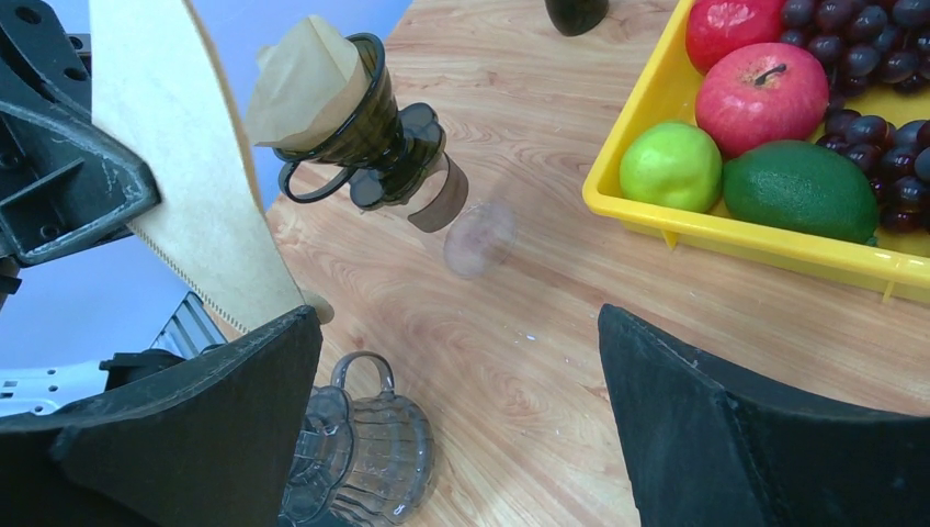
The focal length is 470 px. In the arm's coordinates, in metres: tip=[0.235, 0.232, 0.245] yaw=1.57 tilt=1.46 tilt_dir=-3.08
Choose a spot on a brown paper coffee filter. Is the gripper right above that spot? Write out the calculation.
Brown paper coffee filter: pixel (312, 85)
Spot straight below the gripper: (633, 446)
Error right in the image ≈ -0.102 m
Error up in the image ≈ 0.187 m
Image right, in the arm's axes = (cos(yaw), sin(yaw)) = (cos(1.57), sin(1.57)) = (0.001, 1.000)
Image up, in the arm's axes = (-sin(yaw), cos(yaw)) = (-1.000, 0.001)
Move = error right × image right + error up × image up = -0.102 × (0.001, 1.000) + 0.187 × (-1.000, 0.001) = (-0.187, -0.102) m
Target = tip + move = (0.235, 0.232) + (-0.187, -0.102) = (0.048, 0.130) m
Length of the move = √((-0.187)² + (-0.102)²) = 0.213 m
Lined up (within 0.02 m)? 0.213 ≥ 0.02, so no
